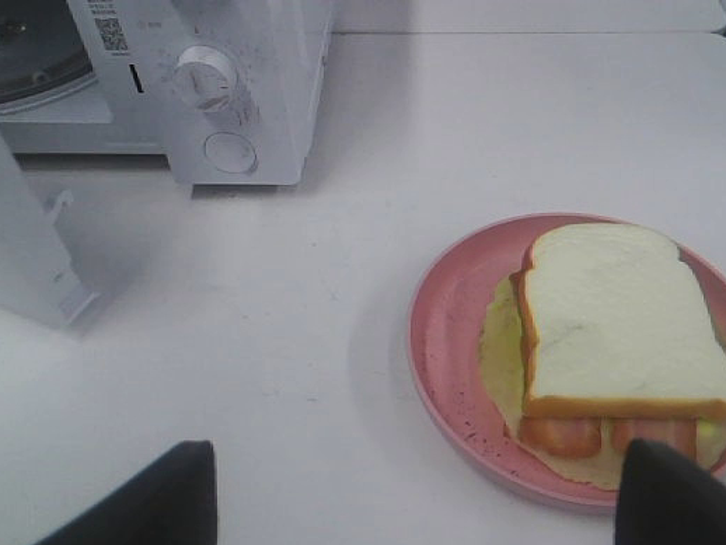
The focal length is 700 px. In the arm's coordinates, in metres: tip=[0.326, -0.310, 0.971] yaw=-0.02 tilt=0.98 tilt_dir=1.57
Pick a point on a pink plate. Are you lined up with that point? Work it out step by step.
Pink plate: at (454, 293)
Spot straight below the gripper: below the image
Error right in the image ~ 0.024 m
Error up in the image ~ 0.231 m
Image right, in the arm's axes = (cos(yaw), sin(yaw)) = (cos(-0.02), sin(-0.02)) = (1.000, -0.020)
Image up, in the arm's axes = (-sin(yaw), cos(yaw)) = (0.020, 1.000)
Move = error right * image right + error up * image up = 0.024 * (1.000, -0.020) + 0.231 * (0.020, 1.000) = (0.029, 0.231) m
Goal = tip + move = (0.326, -0.310) + (0.029, 0.231) = (0.355, -0.079) m
Distance to move = sqrt(0.029**2 + 0.231**2) = 0.233 m
Lined up (within 0.02 m)? 0.233 >= 0.02, so no
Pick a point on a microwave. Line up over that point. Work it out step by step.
Microwave: at (209, 84)
Spot straight below the gripper: below the image
Error right in the image ~ -0.128 m
Error up in the image ~ 0.322 m
Image right, in the arm's axes = (cos(yaw), sin(yaw)) = (cos(-0.02), sin(-0.02)) = (1.000, -0.020)
Image up, in the arm's axes = (-sin(yaw), cos(yaw)) = (0.020, 1.000)
Move = error right * image right + error up * image up = -0.128 * (1.000, -0.020) + 0.322 * (0.020, 1.000) = (-0.122, 0.325) m
Goal = tip + move = (0.326, -0.310) + (-0.122, 0.325) = (0.204, 0.015) m
Distance to move = sqrt((-0.122)**2 + 0.325**2) = 0.347 m
Lined up to begin with (within 0.02 m)? 0.347 >= 0.02, so no
